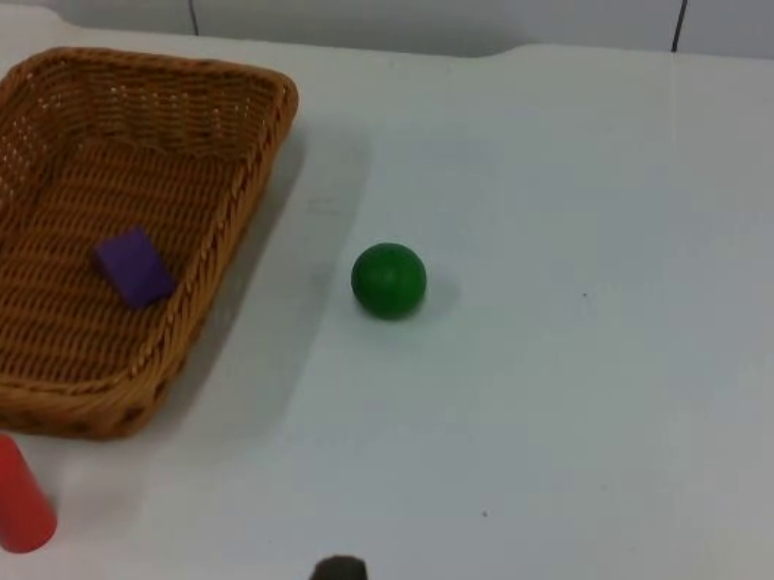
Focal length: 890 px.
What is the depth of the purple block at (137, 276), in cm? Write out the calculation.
Actual span ≈ 4.1 cm
Opposite edges: (115, 238), (152, 302)
Span in pixels = √((152 - 115)² + (302 - 238)²) = 74 px
Distance from the camera = focal length × actual span / span in pixels = 890 × 4.1 / 74 = 49.3 cm
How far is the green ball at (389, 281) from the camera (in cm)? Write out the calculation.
Actual span ≈ 4.4 cm
Opposite edges: (362, 254), (416, 308)
Span in pixels = √((416 - 362)² + (308 - 254)²) = 76 px
Distance from the camera = focal length × actual span / span in pixels = 890 × 4.4 / 76 = 51.5 cm
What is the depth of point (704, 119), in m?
0.672
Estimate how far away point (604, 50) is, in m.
0.739
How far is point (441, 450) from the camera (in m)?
0.472
